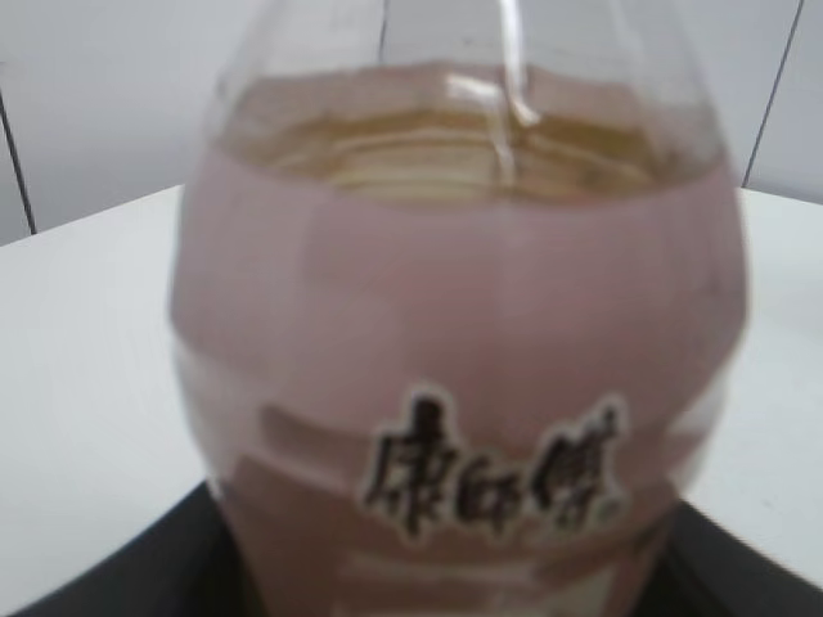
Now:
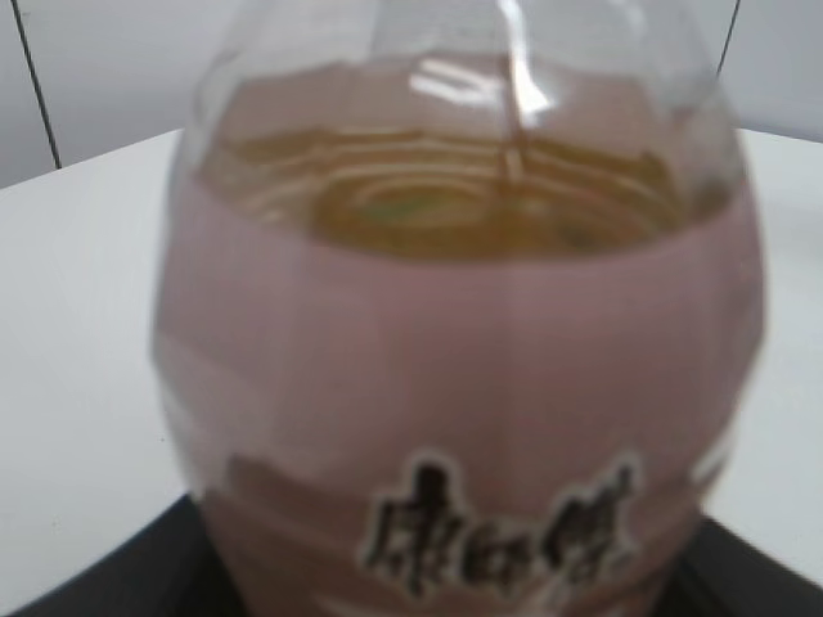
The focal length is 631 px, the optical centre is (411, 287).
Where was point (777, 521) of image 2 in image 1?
out of view
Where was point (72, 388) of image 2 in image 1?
[3, 554]
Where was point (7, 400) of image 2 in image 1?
out of view
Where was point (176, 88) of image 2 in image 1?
[171, 149]
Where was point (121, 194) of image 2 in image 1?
[97, 274]
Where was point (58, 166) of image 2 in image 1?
[33, 235]
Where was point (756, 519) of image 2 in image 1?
out of view
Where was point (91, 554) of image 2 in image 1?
out of view
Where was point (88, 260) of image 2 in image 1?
[47, 362]
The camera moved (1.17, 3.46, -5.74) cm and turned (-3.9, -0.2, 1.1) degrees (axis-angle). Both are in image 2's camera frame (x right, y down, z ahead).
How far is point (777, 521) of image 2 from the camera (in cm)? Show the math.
Same point in image 1: out of view, so can't triangulate
Estimated depth ≈ 23.4 cm
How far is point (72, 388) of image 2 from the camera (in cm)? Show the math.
Same point in image 1: (3, 554)
Lens distortion: small
With the camera's turn undone = (3, 554) rotated by (3.9, 0.2, -1.1) degrees = (21, 512)
Parallax in y = 512 - 388 = 124 px
Pixels from centre = 512 - 287 = 225 px
Depth = (focal length · move down - pixels from centre · move ahead) / parallax = (631 · 3.46 - 225 · (-5.74)) / 124 = (2183.26 - (-1291.5)) / 124 = 3474.76 / 124 = 28.0 cm
